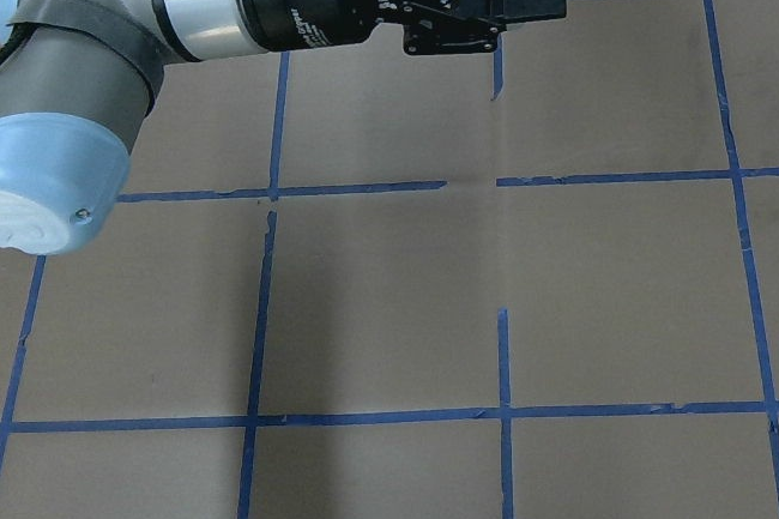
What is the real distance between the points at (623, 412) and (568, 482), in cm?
8.1
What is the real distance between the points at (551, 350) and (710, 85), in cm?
34.4
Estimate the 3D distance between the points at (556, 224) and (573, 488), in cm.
25.8
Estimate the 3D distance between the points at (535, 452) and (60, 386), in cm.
46.7
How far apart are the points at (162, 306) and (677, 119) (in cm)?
57.2
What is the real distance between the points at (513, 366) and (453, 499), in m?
0.132
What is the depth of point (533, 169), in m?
0.892
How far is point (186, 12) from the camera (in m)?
0.459
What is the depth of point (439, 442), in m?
0.775
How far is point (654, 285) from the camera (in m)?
0.830
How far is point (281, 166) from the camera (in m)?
0.907
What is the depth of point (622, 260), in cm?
84.0
